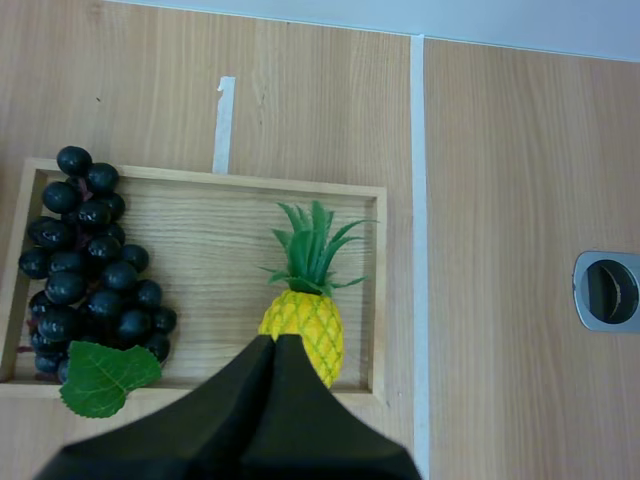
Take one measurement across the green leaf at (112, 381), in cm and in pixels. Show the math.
True span ≈ 4.6 cm
Edges: (68, 378), (146, 384)
Span in pixels = √((146 − 68)² + (384 − 378)²) = 78 px
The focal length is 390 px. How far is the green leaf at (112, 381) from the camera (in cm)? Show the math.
Depth = focal length × true span / span in pixels = 390 × 4.6 / 78 = 23.0 cm
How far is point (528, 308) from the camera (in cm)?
32.3
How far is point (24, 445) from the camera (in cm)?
26.4
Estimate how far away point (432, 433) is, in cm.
29.8
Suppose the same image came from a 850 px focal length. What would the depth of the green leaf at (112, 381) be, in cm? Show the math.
Depth = focal length × true span / span in pixels = 850 × 4.6 / 78 = 50.1 cm
